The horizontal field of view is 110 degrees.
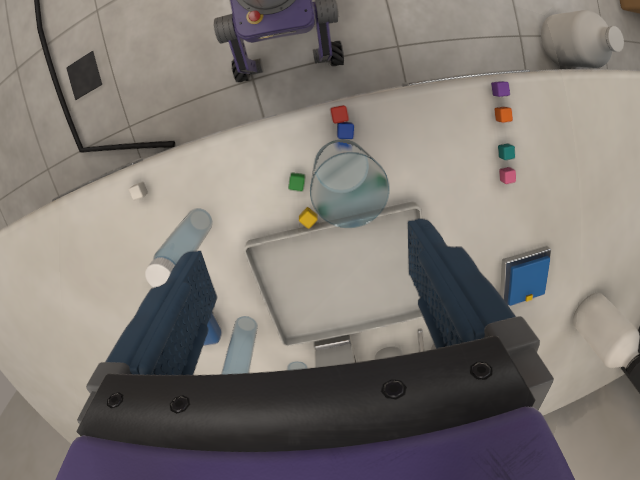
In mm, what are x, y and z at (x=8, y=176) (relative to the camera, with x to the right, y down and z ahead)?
(-1812, -369, 1306)

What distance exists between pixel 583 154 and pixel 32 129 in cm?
216.3

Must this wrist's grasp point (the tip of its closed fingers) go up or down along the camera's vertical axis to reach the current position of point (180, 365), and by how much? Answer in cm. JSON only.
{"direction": "down", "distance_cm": 3.6}

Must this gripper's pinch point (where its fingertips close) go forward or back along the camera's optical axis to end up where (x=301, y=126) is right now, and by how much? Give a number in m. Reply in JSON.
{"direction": "forward", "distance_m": 0.295}

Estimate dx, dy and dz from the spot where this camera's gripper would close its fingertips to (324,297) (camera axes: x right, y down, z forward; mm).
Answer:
(14, 90, 422)

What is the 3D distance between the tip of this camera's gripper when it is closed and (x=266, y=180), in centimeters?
35.2

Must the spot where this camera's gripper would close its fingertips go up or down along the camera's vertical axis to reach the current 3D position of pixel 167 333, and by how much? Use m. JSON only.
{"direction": "down", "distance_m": 0.021}

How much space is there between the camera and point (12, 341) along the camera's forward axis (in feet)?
2.159

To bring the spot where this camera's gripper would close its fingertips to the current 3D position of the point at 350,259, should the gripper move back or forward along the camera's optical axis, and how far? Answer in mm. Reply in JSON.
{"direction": "forward", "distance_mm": 388}

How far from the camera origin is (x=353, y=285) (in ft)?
1.853

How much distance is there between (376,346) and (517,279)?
30.7 centimetres

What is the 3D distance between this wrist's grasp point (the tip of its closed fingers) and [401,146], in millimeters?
366

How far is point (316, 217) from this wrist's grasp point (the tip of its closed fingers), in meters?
0.340

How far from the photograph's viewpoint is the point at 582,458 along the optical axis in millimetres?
705

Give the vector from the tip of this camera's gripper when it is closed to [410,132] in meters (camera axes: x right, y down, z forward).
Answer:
(0.138, -0.166, 0.301)

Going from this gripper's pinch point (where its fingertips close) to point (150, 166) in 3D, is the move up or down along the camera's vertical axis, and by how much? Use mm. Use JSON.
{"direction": "up", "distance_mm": 125}

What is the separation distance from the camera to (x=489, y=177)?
19.09 inches

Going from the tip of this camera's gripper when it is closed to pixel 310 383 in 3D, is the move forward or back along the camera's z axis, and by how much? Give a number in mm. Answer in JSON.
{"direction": "back", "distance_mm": 92}

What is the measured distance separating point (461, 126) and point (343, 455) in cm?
49.8

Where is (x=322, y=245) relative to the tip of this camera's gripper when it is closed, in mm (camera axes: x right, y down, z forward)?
(10, -1, 376)
